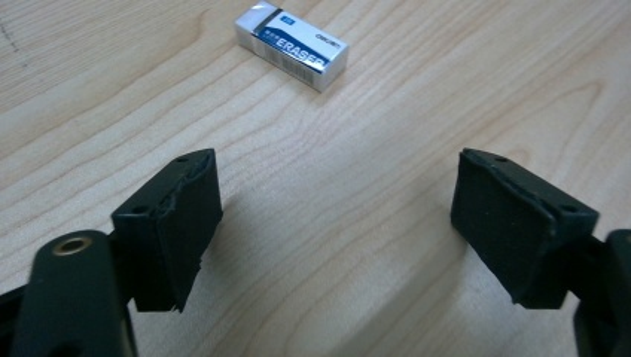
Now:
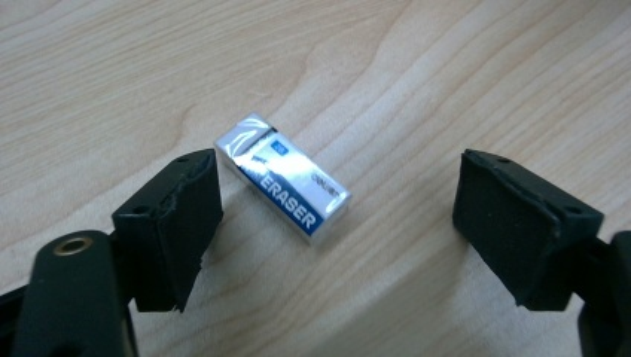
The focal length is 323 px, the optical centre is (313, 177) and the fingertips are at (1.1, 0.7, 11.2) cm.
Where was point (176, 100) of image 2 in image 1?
[191, 7]
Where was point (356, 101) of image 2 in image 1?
out of view
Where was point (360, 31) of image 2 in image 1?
out of view
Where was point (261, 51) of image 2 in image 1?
out of view
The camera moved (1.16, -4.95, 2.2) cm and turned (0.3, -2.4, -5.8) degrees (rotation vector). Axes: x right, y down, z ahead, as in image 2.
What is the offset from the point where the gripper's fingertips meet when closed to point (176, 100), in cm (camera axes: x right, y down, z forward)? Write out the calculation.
Match in image 1: (191, 7)
Lens distortion: small
With the camera's turn undone = (191, 7) rotated by (-0.3, 2.4, 5.8) degrees = (224, 1)
Shift in y = 1 - 100 = -99 px
Pixels from centre = 1 - 177 = -176 px
Depth = (focal length × move down - pixels from centre × move ahead) / shift = (323 × (-4.95) - (-176) × 2.2) / (-99) = (-1598.85 - (-387.2)) / (-99) = -1211.65 / (-99) = 12.2 cm
Right of the camera = (x - centre x) × depth / focal length = (176 - 313) × 12.2 / 323 = -5.2 cm
Down from the camera = (y - centre y) × depth / focal length = (100 - 177) × 12.2 / 323 = -2.9 cm
From the fingertips = (right, down, depth) - fingertips = (-5.2, -2.9, 12.2) - (1.1, 0.7, 11.2) = (-6.3, -3.6, 1.0) cm
Between the fingers? no
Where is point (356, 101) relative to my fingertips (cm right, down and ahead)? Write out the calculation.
Match in image 1: out of view, so can't triangulate
Depth by eye ≈ 12.0 cm
Right of the camera = (x - centre x) × depth / focal length = (356 - 313) × 12.0 / 323 = 1.6 cm
Down from the camera = (y - centre y) × depth / focal length = (101 - 177) × 12.0 / 323 = -2.8 cm
From the fingertips = (right, down, depth) - fingertips = (1.6, -2.8, 12.0) - (1.1, 0.7, 11.2) = (0.5, -3.5, 0.8) cm
Between the fingers? no
